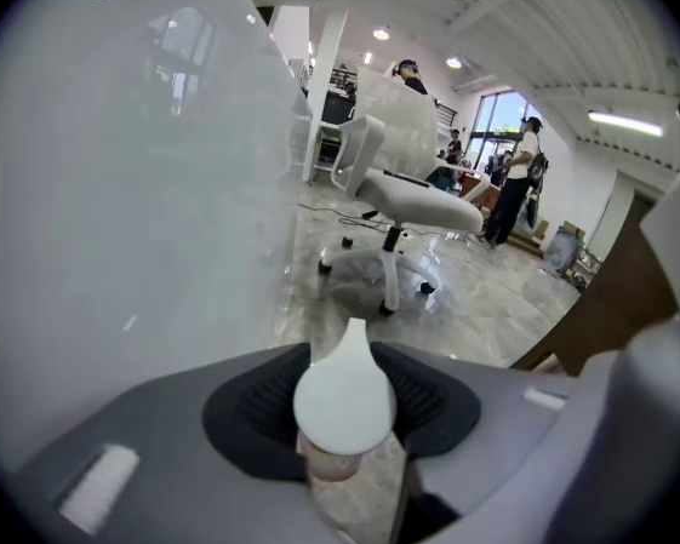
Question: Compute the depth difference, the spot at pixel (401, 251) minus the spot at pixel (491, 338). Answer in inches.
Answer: Around 19.0 in, I think.

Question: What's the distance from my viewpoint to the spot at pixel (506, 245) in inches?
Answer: The depth is 92.2 in.

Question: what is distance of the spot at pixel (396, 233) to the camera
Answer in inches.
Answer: 28.4 in or so.

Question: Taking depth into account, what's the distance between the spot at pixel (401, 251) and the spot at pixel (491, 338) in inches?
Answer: Best guess: 27.7 in.

